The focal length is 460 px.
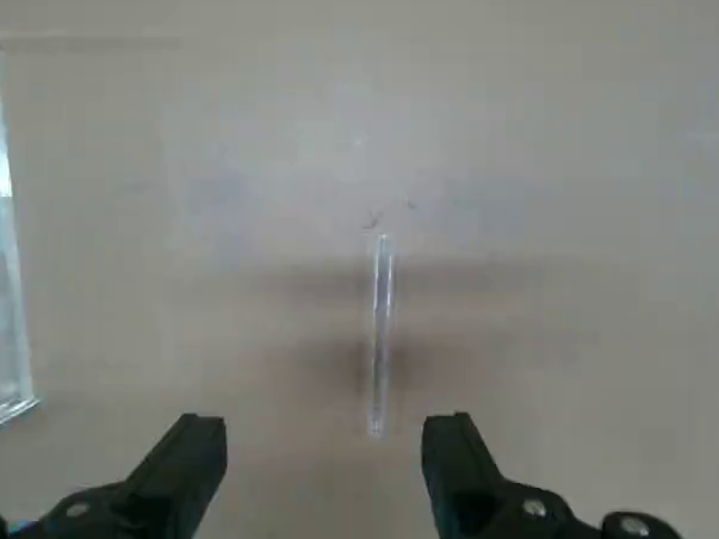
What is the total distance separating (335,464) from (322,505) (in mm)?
43

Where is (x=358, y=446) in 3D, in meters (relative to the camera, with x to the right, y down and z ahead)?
(-0.001, 0.160, 0.413)

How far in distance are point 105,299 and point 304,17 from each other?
0.947 ft

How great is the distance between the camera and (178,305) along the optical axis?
0.397 m

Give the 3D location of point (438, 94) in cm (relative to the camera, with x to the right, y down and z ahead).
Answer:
(6.3, -14.1, 37.3)

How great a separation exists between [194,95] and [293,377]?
9.83 inches

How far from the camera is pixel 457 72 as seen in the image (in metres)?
0.371

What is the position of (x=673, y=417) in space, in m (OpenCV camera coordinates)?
(0.281, 0.133, 0.410)

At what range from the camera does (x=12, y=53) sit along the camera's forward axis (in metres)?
0.370

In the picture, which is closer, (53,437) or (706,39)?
(706,39)

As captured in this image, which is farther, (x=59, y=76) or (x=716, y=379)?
(x=716, y=379)

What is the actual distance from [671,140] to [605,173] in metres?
0.059

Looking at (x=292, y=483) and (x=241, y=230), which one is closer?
(x=241, y=230)

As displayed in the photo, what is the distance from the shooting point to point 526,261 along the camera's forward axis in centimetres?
39.1

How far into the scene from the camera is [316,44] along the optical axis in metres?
0.368

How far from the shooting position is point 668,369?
15.89 inches

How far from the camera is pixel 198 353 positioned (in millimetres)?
402

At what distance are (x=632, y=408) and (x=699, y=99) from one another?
0.266 m

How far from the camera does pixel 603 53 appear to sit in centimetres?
36.9

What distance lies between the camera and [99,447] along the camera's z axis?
41.5cm

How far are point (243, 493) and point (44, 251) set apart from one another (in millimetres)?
278
